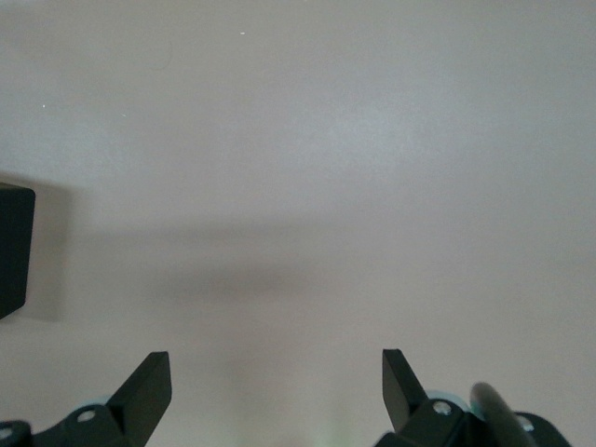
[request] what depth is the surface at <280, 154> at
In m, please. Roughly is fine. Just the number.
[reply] 0.61
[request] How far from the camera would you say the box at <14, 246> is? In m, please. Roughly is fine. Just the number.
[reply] 0.60
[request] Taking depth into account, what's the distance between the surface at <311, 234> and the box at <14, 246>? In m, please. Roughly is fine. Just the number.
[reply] 0.50
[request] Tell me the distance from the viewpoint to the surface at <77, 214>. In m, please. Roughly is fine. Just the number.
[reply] 0.64
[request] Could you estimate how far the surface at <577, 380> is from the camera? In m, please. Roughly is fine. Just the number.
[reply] 0.64
